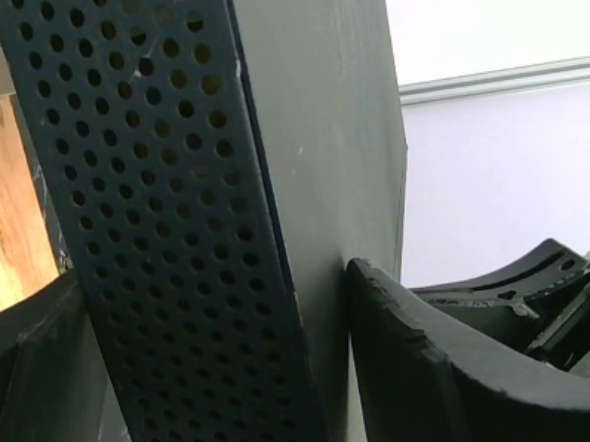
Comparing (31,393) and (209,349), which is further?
(209,349)

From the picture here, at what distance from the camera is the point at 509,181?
96.5cm

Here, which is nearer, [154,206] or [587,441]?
[587,441]

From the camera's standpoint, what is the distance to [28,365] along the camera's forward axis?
0.271 feet

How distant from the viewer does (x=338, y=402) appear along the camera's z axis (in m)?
0.12

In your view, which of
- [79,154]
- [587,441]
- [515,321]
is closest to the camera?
[587,441]

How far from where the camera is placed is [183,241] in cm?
9.9

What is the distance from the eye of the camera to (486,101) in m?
1.00

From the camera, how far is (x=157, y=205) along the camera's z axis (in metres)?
0.10

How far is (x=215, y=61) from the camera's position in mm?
86

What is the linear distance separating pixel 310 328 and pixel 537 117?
97.5cm

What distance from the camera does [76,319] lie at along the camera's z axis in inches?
4.23

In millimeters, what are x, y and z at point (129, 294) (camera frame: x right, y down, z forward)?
(-31, 14, 106)

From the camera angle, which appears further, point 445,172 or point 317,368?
point 445,172

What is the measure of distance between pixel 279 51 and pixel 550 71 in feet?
3.25

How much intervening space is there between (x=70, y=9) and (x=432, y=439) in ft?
0.29

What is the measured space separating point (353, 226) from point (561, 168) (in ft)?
2.93

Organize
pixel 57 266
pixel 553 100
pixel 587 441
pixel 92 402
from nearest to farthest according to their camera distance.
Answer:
pixel 587 441 < pixel 92 402 < pixel 57 266 < pixel 553 100

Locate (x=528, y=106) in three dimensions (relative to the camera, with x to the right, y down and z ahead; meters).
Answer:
(0.384, -0.191, 0.984)

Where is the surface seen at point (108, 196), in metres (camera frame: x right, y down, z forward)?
(-0.033, -0.004, 0.099)

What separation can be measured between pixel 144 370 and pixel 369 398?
51 mm

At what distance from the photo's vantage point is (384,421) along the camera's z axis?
11.8cm

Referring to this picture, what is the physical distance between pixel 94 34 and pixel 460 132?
37.88 inches
